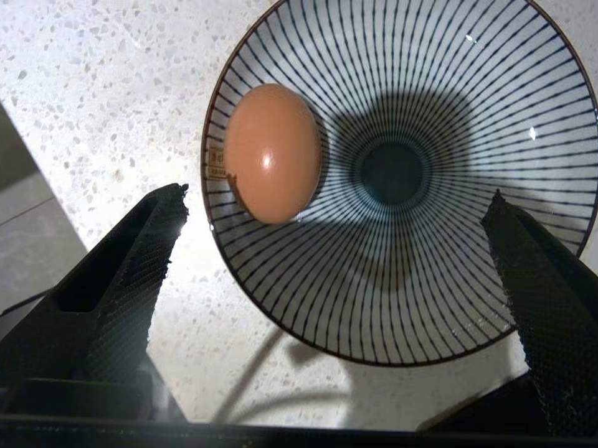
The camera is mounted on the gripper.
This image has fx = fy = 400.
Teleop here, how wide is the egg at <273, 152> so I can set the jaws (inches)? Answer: ~1.5 in
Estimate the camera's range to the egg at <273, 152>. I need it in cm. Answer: ~14.4 cm
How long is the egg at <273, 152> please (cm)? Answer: ~5.4 cm
